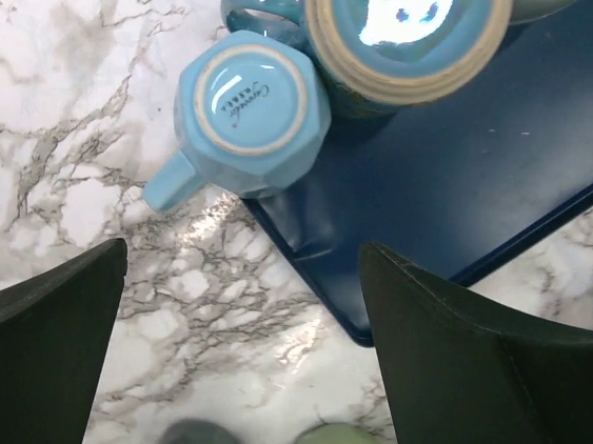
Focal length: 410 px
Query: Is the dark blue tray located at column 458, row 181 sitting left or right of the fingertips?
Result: Right
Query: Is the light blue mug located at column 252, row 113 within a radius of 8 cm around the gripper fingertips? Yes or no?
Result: Yes
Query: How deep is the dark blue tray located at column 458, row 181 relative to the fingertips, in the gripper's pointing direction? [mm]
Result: About 106 mm
